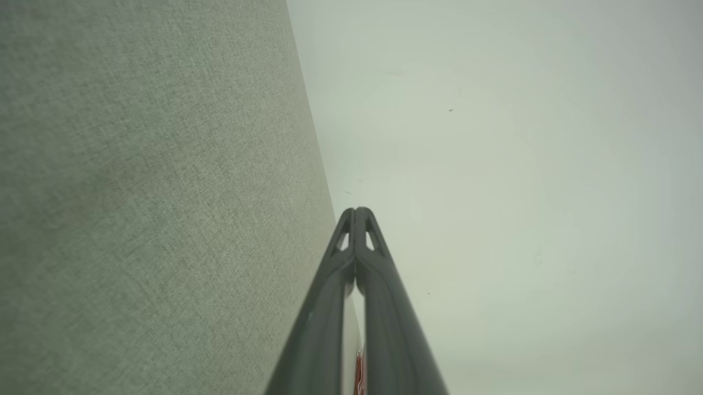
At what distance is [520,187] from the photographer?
50.2 centimetres

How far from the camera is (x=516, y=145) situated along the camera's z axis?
1.544 ft

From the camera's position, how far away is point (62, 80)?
107 millimetres
